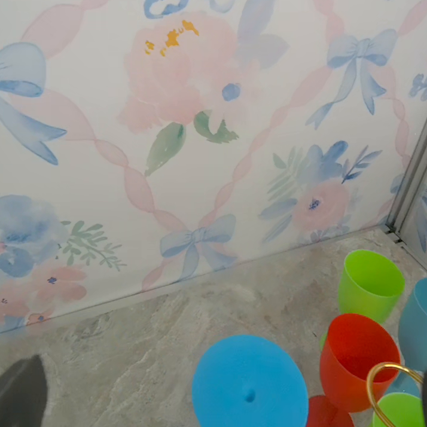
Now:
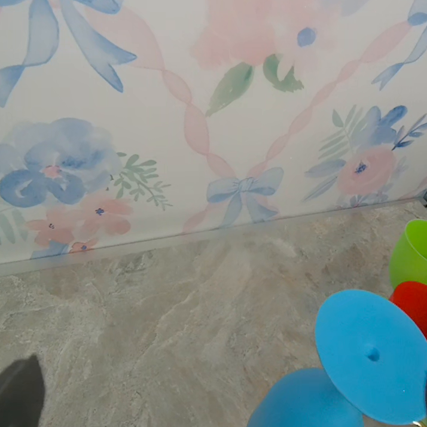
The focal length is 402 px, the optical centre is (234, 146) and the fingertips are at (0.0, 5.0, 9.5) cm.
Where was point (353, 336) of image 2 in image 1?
[229, 381]
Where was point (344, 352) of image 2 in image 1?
[218, 398]
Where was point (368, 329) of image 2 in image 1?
[246, 372]
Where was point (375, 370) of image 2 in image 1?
[249, 411]
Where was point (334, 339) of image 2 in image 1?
[208, 388]
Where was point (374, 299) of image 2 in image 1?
[256, 342]
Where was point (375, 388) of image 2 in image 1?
out of view
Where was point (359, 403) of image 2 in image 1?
out of view
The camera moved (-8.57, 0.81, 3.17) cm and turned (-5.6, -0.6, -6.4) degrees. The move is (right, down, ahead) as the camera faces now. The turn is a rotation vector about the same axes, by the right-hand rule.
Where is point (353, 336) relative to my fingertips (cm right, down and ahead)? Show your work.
In image 1: (229, 381)
Lens distortion: small
Corrected for the turn = (229, 381) rotated by (5.6, 0.6, 6.4) degrees = (211, 329)
Disparity in x = 211 - 353 = -142 px
Pixels from centre = 211 - 234 = -23 px
Depth = (focal length × move right - pixels from centre × move ahead) / disparity = (402 × (-8.57) - (-23) × 3.17) / (-142) = (-3445.14 - (-72.91)) / (-142) = -3372.23 / (-142) = 23.7 cm
Right of the camera ≈ 7.0 cm
Down from the camera ≈ 10.5 cm
From the fingertips = (right, down, depth) - fingertips = (7.0, 10.5, 23.7) - (0.0, 5.0, 9.5) = (7.0, 5.5, 14.2) cm
If I closed now, would that point be between the fingertips? no
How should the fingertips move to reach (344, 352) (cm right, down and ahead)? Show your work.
In image 1: (218, 398)
Lens distortion: small
Corrected for the turn = (218, 398) rotated by (5.6, 0.6, 6.4) degrees = (199, 343)
Disparity in x = 199 - 344 = -145 px
Pixels from centre = 199 - 234 = -35 px
Depth = (focal length × move right - pixels from centre × move ahead) / disparity = (402 × (-8.57) - (-35) × 3.17) / (-145) = (-3445.14 - (-110.95)) / (-145) = -3334.19 / (-145) = 23.0 cm
Right of the camera ≈ 6.3 cm
Down from the camera ≈ 11.0 cm
From the fingertips = (right, down, depth) - fingertips = (6.3, 11.0, 23.0) - (0.0, 5.0, 9.5) = (6.3, 6.0, 13.5) cm
If I closed now, would that point be between the fingertips? no
